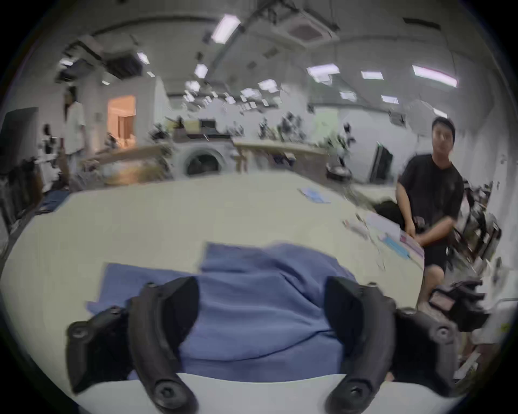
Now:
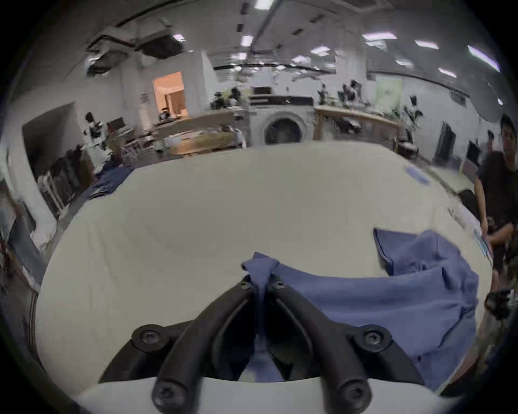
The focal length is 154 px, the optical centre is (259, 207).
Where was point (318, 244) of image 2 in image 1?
[159, 252]
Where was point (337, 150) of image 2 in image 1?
[234, 180]
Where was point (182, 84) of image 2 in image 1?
[134, 109]
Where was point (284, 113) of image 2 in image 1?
[205, 149]
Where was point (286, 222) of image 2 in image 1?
[146, 237]
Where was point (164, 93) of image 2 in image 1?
[118, 116]
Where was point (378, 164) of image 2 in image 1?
[270, 189]
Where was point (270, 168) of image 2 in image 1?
[162, 198]
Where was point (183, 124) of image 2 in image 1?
[120, 153]
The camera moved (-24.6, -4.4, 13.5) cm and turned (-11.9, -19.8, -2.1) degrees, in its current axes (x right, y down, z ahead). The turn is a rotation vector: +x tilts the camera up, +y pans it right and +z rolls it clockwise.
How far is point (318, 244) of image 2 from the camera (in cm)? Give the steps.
In image 1: (159, 252)
Lens distortion: too large to triangulate
Depth by eye ≈ 28.3 cm
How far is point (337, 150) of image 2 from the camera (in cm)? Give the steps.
In image 1: (234, 180)
Lens distortion: too large to triangulate
Depth by eye ≈ 71.3 cm
